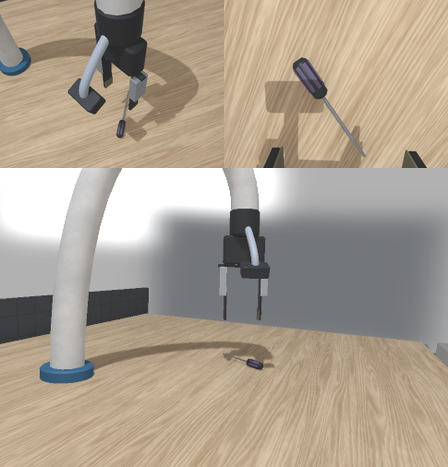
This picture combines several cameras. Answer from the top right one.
> Camera distance of the screwdriver?
Approximately 18.5 centimetres.
> Can you see if the screwdriver is left of the fingertips?
Yes
